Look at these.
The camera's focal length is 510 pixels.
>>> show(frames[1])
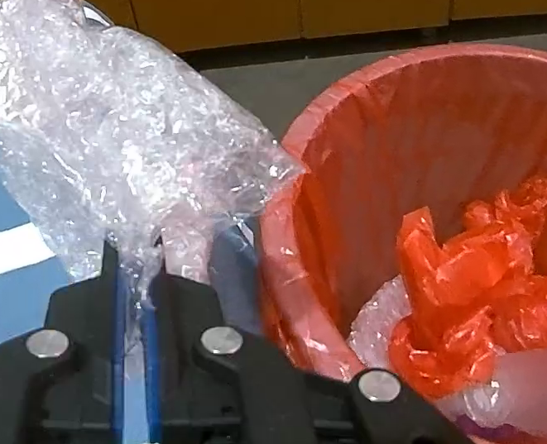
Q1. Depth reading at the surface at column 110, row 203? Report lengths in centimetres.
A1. 11.0 cm

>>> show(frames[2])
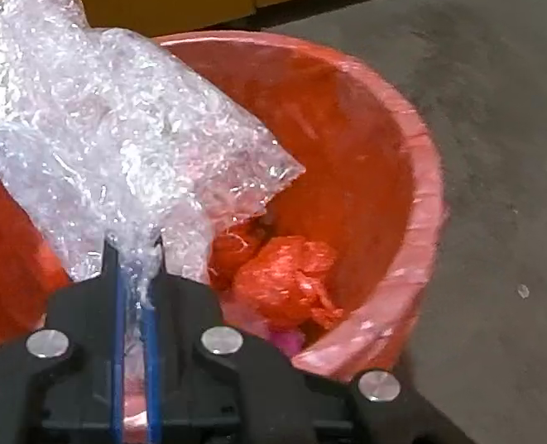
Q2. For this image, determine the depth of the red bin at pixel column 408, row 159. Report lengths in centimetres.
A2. 25.4 cm

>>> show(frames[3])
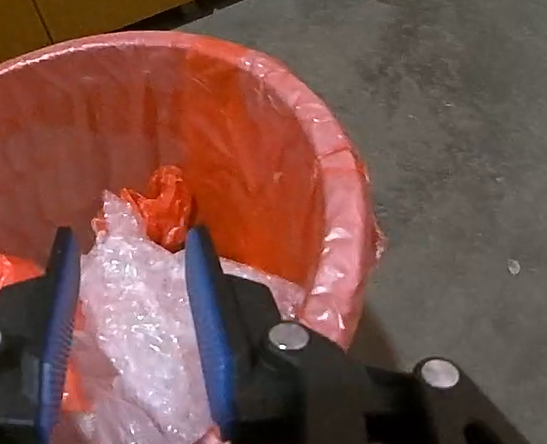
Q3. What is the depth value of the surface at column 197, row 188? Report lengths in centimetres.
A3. 33.1 cm

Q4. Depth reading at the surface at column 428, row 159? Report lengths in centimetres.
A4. 82.9 cm

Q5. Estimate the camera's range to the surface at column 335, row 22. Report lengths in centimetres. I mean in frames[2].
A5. 125.4 cm

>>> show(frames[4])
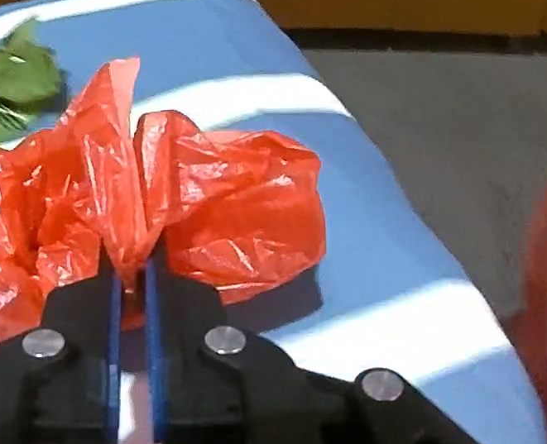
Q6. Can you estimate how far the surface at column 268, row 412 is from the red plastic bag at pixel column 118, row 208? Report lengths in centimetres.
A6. 5.9 cm

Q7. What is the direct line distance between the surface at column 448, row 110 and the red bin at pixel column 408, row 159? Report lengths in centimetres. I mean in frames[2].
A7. 84.7 cm

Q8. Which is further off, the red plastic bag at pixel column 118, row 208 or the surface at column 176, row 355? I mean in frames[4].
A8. the red plastic bag at pixel column 118, row 208

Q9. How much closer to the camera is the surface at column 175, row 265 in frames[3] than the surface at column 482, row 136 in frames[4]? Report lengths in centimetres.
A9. 70.5 cm

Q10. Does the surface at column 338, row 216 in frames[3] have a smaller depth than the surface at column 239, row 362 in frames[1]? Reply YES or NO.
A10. NO

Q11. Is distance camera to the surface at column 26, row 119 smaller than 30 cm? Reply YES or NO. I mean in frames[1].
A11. YES

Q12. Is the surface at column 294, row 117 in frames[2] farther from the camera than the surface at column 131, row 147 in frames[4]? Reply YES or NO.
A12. YES

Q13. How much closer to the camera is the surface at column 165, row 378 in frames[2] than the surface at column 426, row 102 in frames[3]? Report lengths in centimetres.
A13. 83.1 cm

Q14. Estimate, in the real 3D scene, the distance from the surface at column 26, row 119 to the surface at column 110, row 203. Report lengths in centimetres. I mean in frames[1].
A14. 3.2 cm

